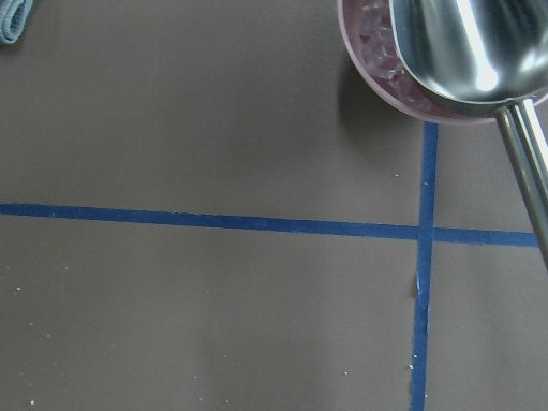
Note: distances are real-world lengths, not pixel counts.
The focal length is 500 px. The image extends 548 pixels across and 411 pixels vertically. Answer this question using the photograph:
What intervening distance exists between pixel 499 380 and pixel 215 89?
0.971 feet

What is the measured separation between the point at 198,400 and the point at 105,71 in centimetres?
26.7

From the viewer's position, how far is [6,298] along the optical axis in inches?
15.74

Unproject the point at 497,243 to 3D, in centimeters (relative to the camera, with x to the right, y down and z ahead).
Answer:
(15.8, 2.7, 34.9)

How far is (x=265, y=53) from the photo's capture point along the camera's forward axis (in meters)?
0.38

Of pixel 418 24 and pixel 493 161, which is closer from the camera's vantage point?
pixel 418 24

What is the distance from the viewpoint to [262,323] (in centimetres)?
36.9

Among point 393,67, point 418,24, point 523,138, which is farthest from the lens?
point 393,67

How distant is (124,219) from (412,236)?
0.22 metres

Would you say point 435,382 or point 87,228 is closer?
point 435,382

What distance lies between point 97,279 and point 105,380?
7.8 centimetres

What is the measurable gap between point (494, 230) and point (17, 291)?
369 mm

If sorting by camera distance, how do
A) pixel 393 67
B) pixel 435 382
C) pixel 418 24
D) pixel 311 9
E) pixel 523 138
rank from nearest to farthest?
pixel 523 138 < pixel 418 24 < pixel 393 67 < pixel 435 382 < pixel 311 9

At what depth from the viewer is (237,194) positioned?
37.7cm

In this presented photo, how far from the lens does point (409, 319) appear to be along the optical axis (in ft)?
1.16

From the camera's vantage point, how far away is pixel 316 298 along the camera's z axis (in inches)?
14.35

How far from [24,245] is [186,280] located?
0.14 meters

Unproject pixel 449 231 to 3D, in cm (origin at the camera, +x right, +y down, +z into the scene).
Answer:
(12.6, 1.8, 35.4)

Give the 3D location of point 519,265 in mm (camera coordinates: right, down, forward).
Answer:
(172, 42, 346)

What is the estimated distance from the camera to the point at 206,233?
1.244 ft

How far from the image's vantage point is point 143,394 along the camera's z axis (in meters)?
0.38

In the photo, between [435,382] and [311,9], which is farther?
[311,9]

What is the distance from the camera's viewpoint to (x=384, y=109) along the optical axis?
0.36m
